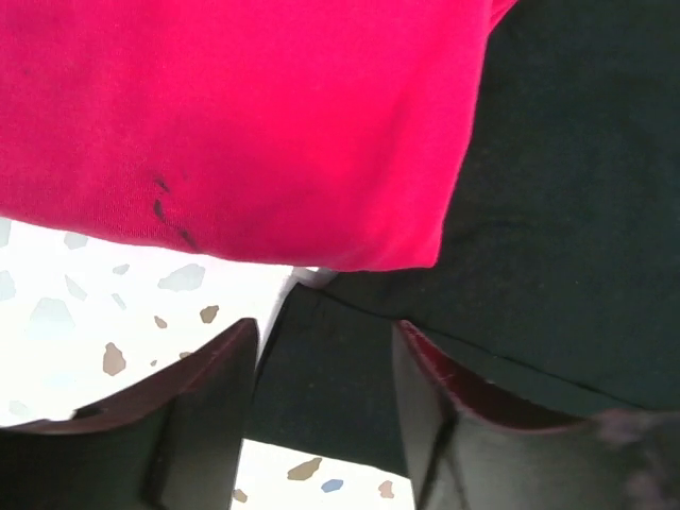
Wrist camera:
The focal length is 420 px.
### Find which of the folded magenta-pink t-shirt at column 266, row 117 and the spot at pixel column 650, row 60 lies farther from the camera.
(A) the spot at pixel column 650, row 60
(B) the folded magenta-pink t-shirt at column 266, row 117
A

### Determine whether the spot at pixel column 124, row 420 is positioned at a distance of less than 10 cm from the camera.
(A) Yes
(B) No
A

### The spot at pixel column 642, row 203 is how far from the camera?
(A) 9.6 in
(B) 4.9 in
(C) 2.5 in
A

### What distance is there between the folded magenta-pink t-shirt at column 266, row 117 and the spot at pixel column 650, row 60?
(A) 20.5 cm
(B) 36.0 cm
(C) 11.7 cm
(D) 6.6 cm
A

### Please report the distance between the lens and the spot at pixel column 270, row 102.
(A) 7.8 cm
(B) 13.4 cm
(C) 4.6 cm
B

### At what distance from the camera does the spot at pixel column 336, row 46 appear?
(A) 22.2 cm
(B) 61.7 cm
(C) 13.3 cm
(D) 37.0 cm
C

